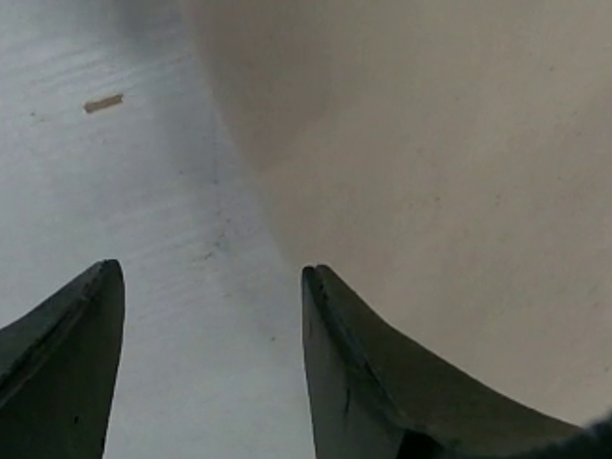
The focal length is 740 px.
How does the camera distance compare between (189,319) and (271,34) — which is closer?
(271,34)

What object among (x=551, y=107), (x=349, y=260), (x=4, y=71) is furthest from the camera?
(x=349, y=260)

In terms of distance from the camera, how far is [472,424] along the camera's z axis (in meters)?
0.073

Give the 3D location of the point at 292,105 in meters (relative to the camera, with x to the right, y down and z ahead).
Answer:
(-0.004, -0.032, 0.191)

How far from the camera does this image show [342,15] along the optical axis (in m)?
0.178

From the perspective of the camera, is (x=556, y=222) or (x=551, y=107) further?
(x=556, y=222)

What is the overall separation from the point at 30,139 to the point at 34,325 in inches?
3.77

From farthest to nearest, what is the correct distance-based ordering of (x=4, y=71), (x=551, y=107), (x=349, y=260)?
(x=349, y=260) > (x=551, y=107) > (x=4, y=71)

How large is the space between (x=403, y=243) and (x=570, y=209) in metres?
0.051

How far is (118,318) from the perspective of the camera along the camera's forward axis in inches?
5.54

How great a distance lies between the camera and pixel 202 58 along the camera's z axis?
0.179 m

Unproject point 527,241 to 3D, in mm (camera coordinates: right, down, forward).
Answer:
(68, 3, 234)

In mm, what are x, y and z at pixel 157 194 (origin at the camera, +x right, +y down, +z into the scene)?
(-42, -10, 203)

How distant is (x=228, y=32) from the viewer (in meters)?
0.176

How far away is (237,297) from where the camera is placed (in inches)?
9.16

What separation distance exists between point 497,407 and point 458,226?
0.486ft

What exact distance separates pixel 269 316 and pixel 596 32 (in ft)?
0.414

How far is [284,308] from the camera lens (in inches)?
9.43

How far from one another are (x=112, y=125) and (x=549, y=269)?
146 millimetres

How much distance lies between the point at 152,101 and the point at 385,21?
2.43 inches

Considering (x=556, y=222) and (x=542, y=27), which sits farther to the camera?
(x=556, y=222)

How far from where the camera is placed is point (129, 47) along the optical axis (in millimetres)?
174

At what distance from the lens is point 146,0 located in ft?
0.549
